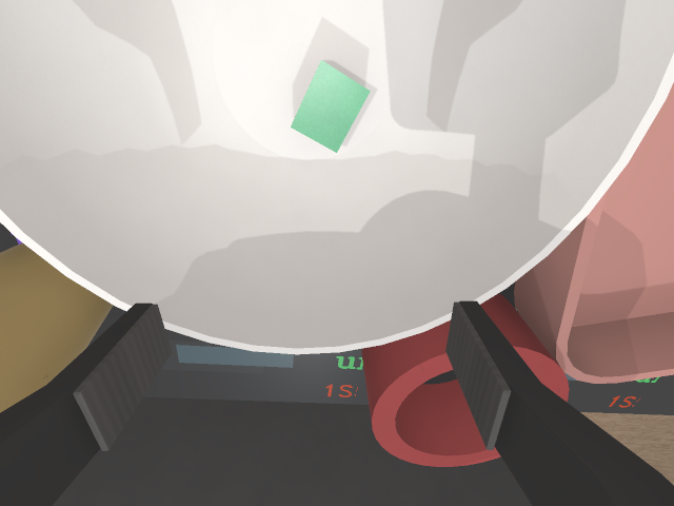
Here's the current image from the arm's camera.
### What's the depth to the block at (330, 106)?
12 cm

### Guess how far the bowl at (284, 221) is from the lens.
14 cm

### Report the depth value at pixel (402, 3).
12 cm

